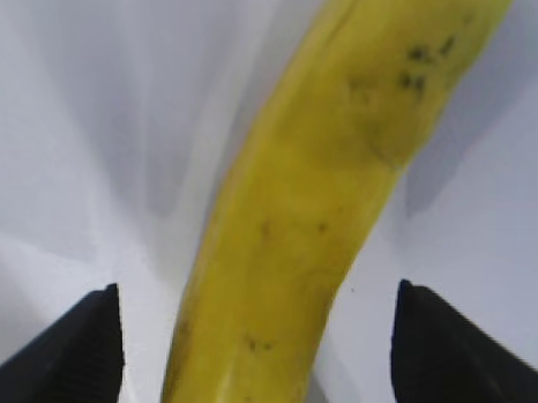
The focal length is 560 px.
Input: What is the vertical displacement of the banana from the gripper axis in the gripper's frame, in mm? Number only. Use signs: + is down.
Output: -62
Input: Relative to the gripper, how far over to the left or right is the banana, in mm? Number only. Count right as positive.
Output: 29
Input: How far does the hand need to go straight ahead to be even with the banana, in mm? Number only.
Output: 7
